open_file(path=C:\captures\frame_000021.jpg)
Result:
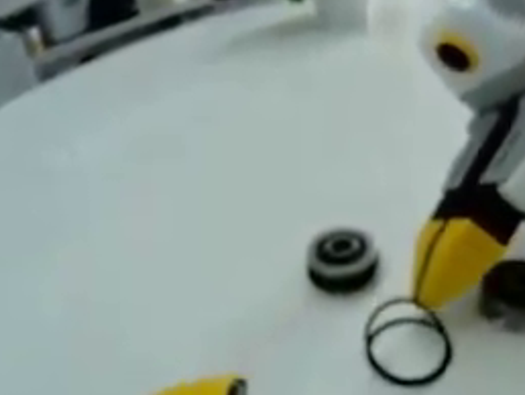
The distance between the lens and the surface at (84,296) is 292 millimeters.
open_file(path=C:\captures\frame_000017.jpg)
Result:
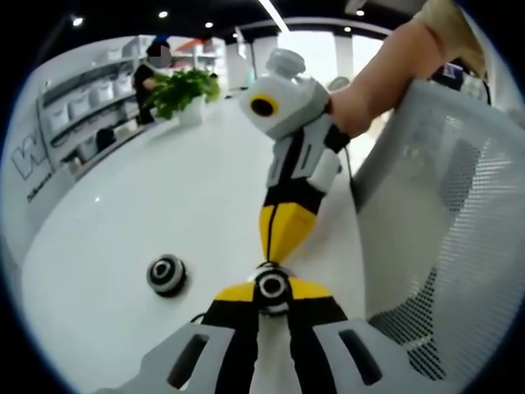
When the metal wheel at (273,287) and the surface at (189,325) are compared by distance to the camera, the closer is the surface at (189,325).
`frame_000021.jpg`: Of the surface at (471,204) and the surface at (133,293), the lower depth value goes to the surface at (471,204).
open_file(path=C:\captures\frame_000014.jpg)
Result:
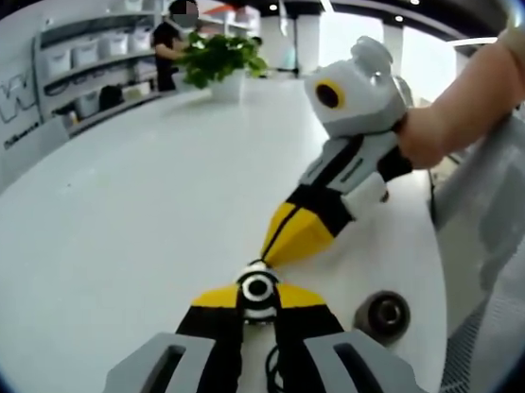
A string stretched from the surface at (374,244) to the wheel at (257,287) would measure 123 millimeters.
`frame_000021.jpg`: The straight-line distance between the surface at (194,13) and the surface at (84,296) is 2596 millimeters.
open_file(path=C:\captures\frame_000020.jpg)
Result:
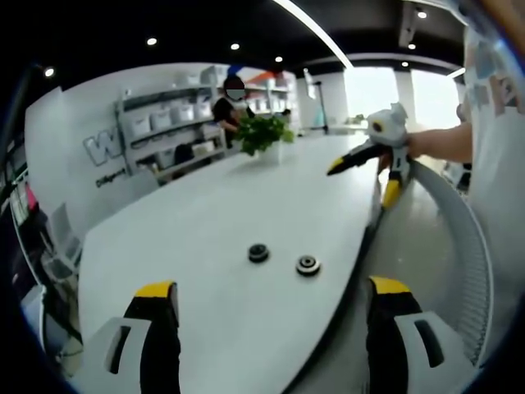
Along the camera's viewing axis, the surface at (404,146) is 239 millimeters out.
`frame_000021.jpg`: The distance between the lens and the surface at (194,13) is 2566 millimeters.
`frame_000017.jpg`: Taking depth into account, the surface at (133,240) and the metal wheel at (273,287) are 205 millimeters apart.
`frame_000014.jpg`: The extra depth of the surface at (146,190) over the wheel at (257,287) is 124 millimeters.
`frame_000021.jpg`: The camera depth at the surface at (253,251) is 296 millimeters.
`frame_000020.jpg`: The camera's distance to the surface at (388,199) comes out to 218 millimeters.
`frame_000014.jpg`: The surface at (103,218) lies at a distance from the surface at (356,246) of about 292 millimeters.
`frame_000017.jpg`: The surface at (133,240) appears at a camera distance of 188 millimeters.
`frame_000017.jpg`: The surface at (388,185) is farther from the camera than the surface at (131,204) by 1296 millimeters.
